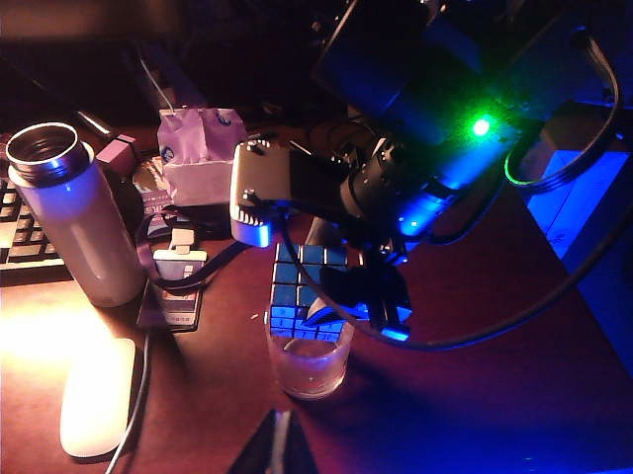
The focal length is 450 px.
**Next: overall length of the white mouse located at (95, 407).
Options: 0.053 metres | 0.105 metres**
0.105 metres

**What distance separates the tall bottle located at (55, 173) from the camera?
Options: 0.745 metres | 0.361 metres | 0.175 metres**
0.361 metres

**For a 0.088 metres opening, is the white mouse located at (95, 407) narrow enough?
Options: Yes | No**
Yes

